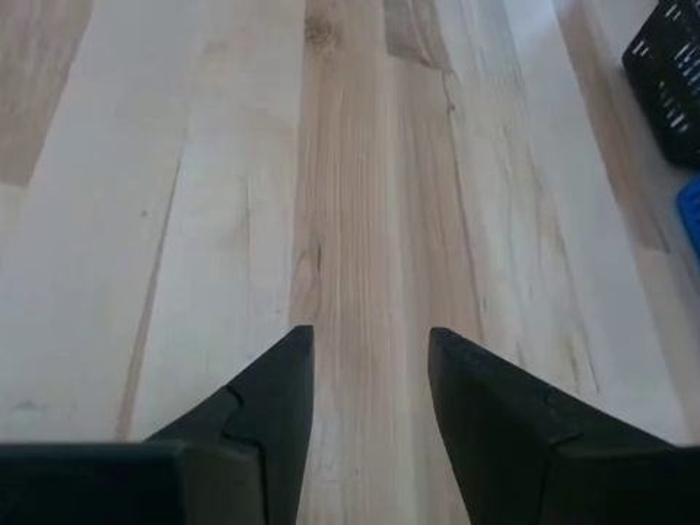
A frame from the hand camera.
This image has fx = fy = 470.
the point at (257, 200) depth estimate (meters): 0.17
the point at (344, 187) z-depth (meters): 0.19
nearer the camera, the point at (222, 184) or the point at (551, 314): point at (222, 184)
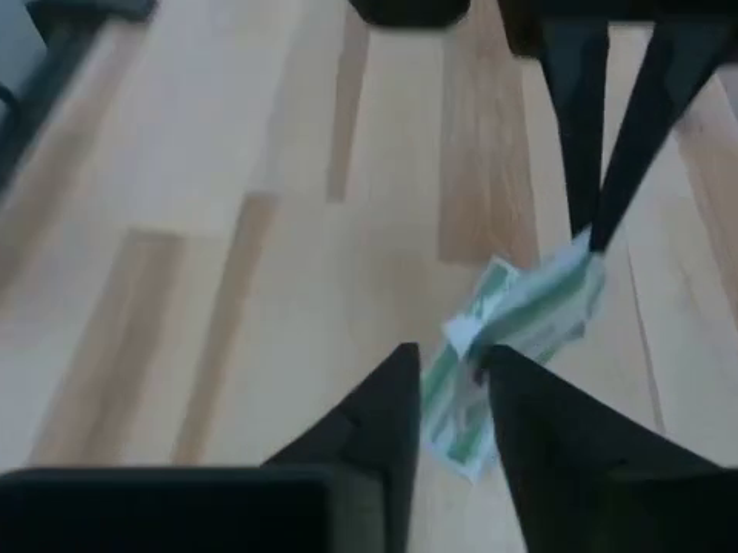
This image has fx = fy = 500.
the point at (129, 460) depth estimate (meters): 0.17
the point at (435, 443) z-depth (meters): 0.18
nearer the camera, the point at (715, 260) or the point at (546, 432): point at (546, 432)
